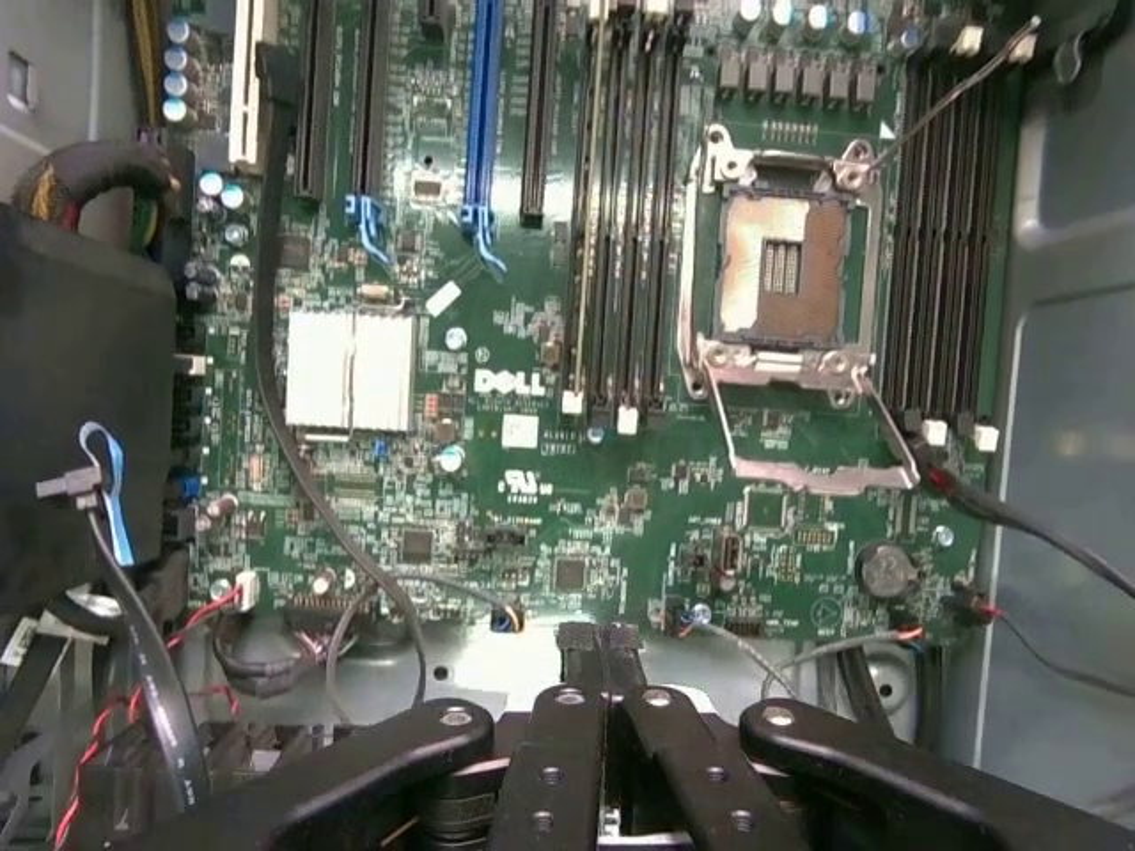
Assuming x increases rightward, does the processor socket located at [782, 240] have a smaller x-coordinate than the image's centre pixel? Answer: No.
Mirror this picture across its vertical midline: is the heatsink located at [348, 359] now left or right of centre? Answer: Right.
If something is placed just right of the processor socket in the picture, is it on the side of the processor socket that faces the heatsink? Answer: No.
